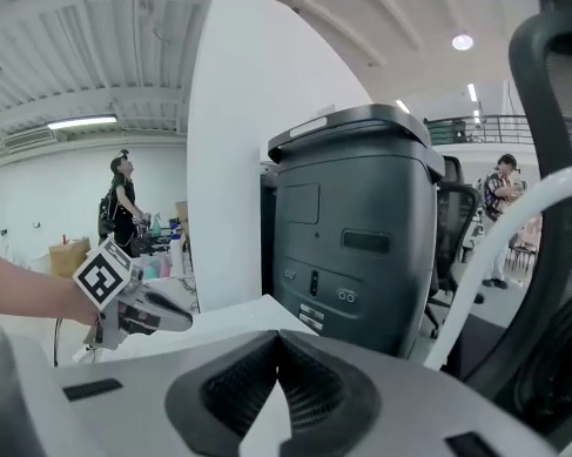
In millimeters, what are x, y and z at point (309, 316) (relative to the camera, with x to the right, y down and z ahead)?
(83, 301, 563)

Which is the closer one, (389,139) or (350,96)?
(389,139)

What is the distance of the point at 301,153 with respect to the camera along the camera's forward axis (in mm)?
562

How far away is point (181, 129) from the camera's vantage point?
2.930m

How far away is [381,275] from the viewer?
408 millimetres

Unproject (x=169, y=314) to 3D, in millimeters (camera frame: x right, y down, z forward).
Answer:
(-183, 133, 227)

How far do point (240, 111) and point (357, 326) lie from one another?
789 mm

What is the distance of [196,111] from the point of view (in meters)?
0.480

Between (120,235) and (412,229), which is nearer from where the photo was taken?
(412,229)

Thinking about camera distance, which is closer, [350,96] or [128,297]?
[128,297]

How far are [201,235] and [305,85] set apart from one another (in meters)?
1.993

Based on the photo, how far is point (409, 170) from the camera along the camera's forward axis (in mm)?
372

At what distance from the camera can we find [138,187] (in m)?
2.914

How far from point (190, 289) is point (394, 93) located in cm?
649.3

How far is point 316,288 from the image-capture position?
54.1cm

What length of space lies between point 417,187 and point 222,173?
0.564 m

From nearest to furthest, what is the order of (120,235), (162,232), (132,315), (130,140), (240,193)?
(132,315) < (240,193) < (120,235) < (162,232) < (130,140)

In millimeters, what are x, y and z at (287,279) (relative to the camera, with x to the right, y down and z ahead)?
(5, 188, 644)

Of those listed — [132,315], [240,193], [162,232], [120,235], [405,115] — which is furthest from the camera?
[162,232]

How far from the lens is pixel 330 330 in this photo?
0.501 m

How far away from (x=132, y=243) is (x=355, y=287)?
173.6 cm

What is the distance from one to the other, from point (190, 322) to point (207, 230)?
358mm

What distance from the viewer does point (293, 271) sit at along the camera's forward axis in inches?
24.33
